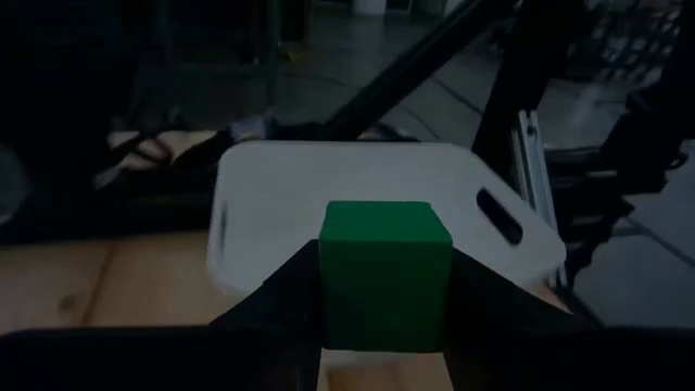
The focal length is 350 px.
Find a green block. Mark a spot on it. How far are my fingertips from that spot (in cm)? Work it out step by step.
Where the fingertips would meet: at (382, 260), depth ≈ 11.0 cm
Green block: at (384, 239), depth ≈ 8.0 cm
Ahead = object depth - fingertip depth = 8.0 - 11.0 = -3.0 cm
Right of the fingertips ≈ -0.2 cm
Down from the fingertips ≈ -1.0 cm
Straight-line distance = sqrt(ahead^2 + right^2 + down^2) = sqrt((-3.0)^2 + (-0.2)^2 + (-1.0)^2) = 3.2 cm
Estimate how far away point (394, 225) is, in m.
0.087
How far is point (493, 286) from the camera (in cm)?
7.4
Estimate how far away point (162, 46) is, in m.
2.180
